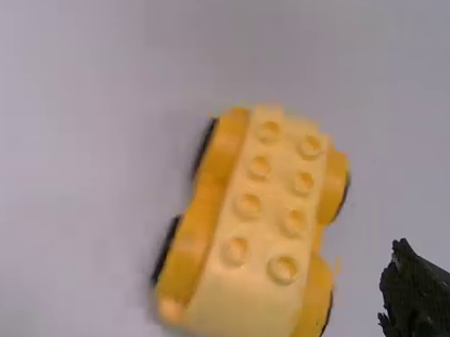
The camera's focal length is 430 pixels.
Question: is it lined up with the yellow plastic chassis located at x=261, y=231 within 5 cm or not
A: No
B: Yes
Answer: B

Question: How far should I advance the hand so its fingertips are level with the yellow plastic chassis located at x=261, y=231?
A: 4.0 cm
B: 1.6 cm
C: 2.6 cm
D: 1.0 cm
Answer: A

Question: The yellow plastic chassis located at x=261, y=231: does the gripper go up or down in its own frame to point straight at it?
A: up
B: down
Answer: B

